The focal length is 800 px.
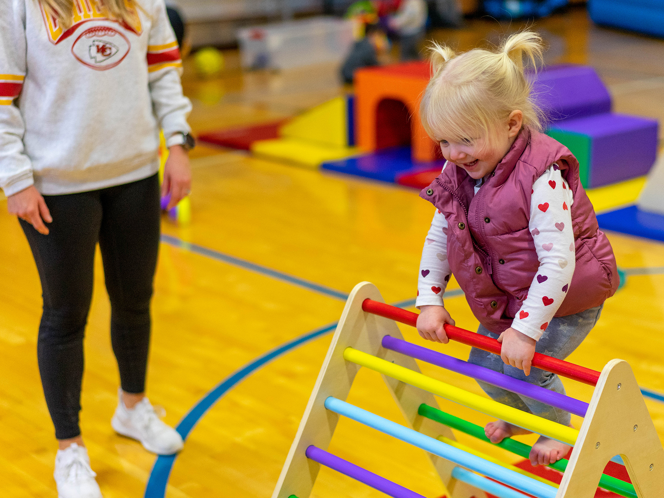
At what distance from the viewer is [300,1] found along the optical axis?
10.2 meters

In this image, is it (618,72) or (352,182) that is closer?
(352,182)

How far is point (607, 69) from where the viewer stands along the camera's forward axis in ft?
25.3

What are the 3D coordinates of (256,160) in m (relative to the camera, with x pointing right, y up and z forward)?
(-0.46, 0.54, 4.85)

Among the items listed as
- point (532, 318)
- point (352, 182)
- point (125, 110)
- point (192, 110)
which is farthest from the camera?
point (192, 110)

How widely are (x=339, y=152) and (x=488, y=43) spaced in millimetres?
3177

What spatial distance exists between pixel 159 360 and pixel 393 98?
2.67 m

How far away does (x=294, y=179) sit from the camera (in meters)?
4.37

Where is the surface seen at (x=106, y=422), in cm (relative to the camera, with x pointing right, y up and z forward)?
(-58, -45, 206)

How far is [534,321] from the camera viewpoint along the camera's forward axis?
47.9 inches

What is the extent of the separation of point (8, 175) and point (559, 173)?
1008mm

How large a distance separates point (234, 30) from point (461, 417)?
8377 mm

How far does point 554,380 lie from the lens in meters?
1.40

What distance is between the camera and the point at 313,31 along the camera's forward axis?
8.51 meters

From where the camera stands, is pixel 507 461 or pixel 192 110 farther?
pixel 192 110

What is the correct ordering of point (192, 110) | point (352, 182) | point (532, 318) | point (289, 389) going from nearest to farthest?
point (532, 318)
point (289, 389)
point (352, 182)
point (192, 110)

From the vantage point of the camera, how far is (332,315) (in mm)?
2627

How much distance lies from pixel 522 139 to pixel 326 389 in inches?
21.9

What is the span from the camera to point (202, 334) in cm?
254

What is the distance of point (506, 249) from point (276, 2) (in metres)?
9.21

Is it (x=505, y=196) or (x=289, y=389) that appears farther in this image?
(x=289, y=389)

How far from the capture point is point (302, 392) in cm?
216

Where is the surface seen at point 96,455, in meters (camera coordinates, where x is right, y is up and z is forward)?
(-0.56, -0.49, 1.91)
